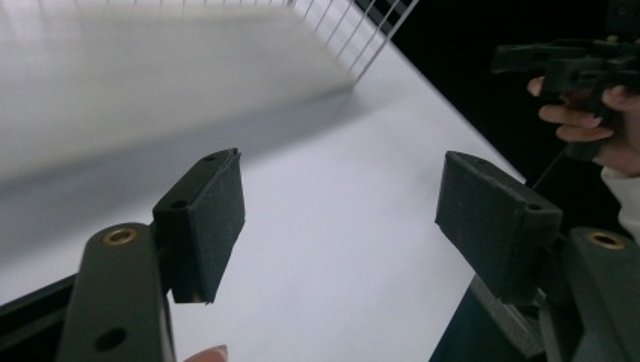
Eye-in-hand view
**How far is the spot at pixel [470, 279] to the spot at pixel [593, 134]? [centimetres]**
approx 18.7 centimetres

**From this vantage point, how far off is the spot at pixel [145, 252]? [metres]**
Estimated at 0.066 metres.

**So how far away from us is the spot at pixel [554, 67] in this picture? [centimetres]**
The spot at pixel [554, 67] sits about 25.6 centimetres away.

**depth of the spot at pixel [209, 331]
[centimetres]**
19.9 centimetres, roughly.

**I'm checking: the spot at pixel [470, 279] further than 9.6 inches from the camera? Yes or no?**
Yes.

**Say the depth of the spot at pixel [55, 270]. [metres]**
Depth: 0.178 metres.

